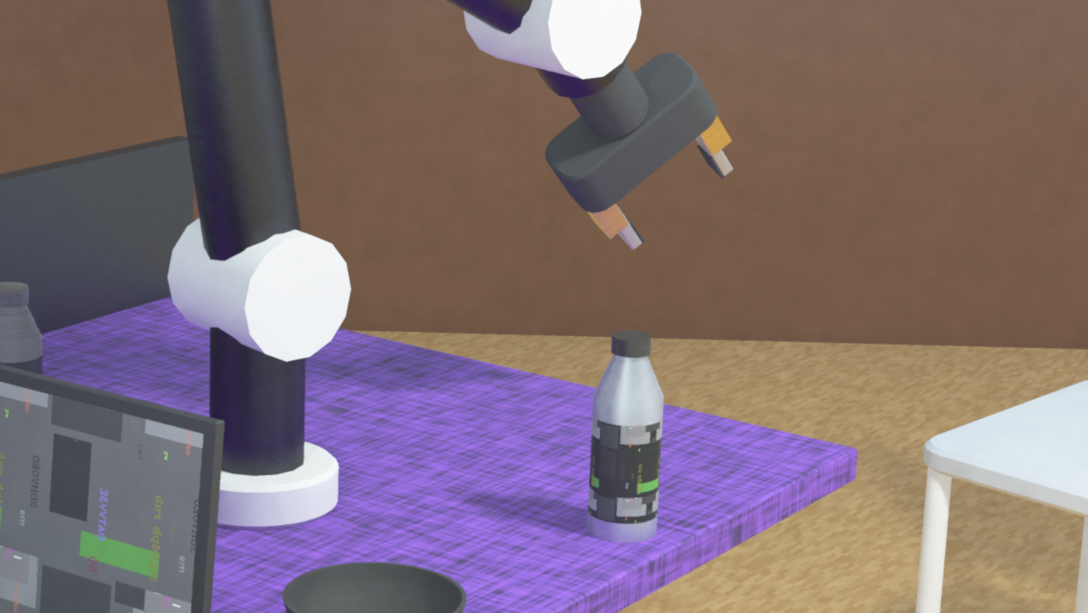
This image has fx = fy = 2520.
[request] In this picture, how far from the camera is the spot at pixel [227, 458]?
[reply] around 1.93 meters
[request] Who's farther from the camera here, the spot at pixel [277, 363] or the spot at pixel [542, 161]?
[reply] the spot at pixel [542, 161]
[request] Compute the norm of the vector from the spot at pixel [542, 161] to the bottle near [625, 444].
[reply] around 3.00 meters
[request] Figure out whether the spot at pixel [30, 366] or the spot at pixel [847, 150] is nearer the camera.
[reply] the spot at pixel [30, 366]
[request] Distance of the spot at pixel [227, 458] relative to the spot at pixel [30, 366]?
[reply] around 0.21 meters
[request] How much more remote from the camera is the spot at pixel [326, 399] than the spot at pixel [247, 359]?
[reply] around 0.33 meters
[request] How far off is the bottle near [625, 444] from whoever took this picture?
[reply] around 1.90 meters
